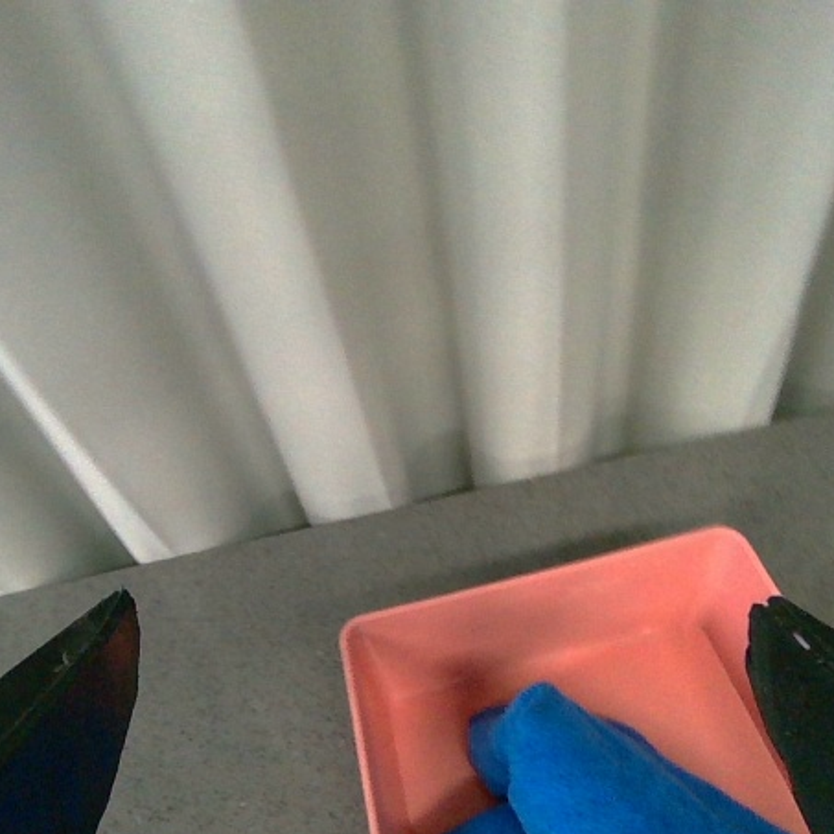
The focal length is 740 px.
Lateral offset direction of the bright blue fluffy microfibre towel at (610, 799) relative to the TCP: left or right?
right
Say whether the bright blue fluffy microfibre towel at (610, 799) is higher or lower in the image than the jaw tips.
lower
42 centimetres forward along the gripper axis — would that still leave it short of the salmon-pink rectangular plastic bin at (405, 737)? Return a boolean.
false
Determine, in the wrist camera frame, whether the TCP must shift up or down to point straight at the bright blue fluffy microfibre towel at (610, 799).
down
